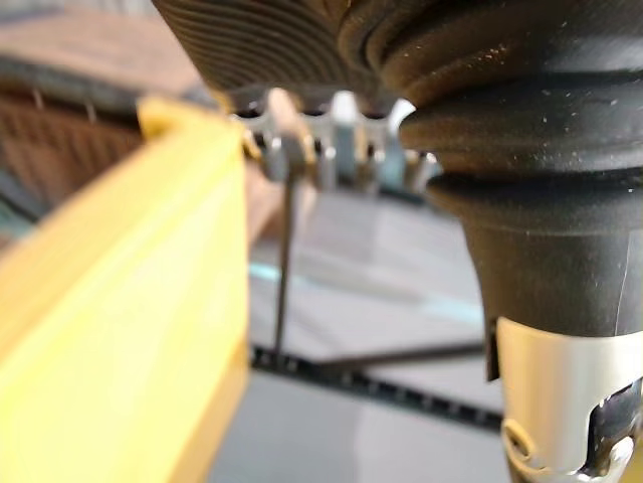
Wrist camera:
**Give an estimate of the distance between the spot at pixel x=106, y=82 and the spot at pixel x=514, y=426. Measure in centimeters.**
Approx. 37.1cm

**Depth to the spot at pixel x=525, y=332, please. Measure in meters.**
Approx. 0.060m

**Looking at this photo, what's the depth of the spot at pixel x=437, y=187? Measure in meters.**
Approx. 0.065m

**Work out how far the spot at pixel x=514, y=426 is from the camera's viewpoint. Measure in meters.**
Approx. 0.069m

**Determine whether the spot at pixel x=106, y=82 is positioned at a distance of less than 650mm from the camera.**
Yes

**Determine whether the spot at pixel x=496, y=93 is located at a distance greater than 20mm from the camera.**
Yes

